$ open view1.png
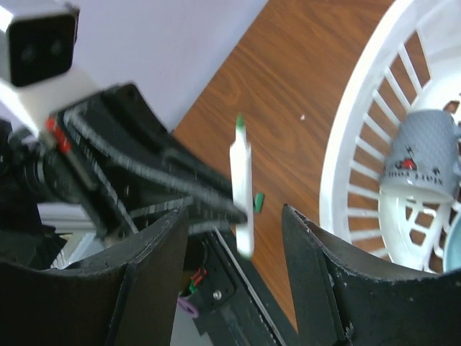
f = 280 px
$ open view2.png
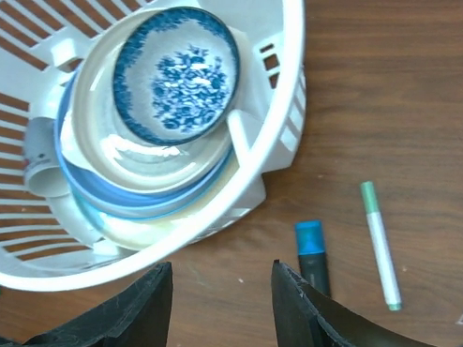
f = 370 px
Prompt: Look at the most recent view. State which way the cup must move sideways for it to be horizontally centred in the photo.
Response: Right

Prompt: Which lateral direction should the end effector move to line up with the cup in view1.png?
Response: Right

